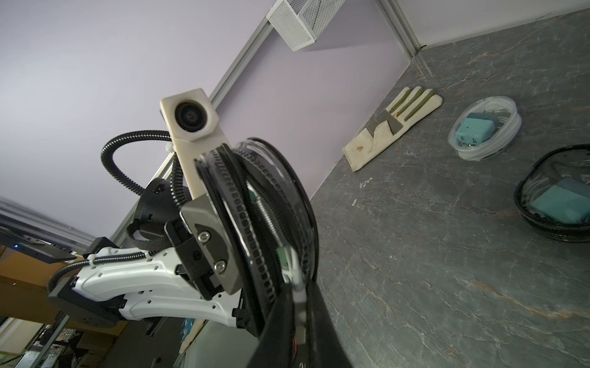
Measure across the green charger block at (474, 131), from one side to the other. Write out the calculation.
True size ≈ 4.7 cm
Edges: (474, 145), (476, 118)
Size in pixels = √((476 - 474)² + (145 - 118)²) = 27 px
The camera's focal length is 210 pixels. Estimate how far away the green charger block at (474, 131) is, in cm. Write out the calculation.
Distance from the camera = focal length · true size / size in pixels = 210 · 4.7 / 27 = 36.6 cm
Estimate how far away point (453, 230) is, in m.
0.324
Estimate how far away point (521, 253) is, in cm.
25.6
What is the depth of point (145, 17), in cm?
47.0
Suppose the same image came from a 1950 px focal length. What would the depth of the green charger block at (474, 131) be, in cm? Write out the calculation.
Distance from the camera = focal length · true size / size in pixels = 1950 · 4.7 / 27 = 339.4 cm
